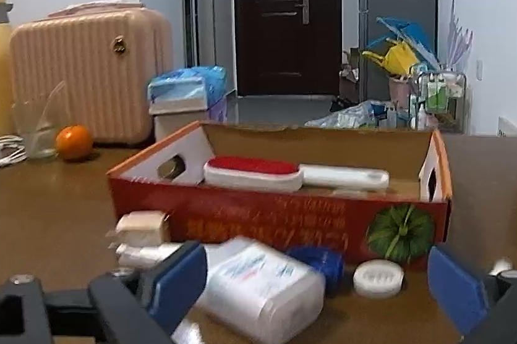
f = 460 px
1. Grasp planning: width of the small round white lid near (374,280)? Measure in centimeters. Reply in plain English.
The small round white lid near (374,280) has a width of 4.1 cm.
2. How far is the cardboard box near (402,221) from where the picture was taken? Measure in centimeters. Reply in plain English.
From the lens, the cardboard box near (402,221) is about 37.5 cm away.
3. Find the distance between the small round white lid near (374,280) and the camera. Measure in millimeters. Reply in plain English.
The camera is separated from the small round white lid near (374,280) by 361 mm.
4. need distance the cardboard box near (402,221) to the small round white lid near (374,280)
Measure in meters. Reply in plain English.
The vector from the cardboard box near (402,221) to the small round white lid near (374,280) has a length of 0.054 m.
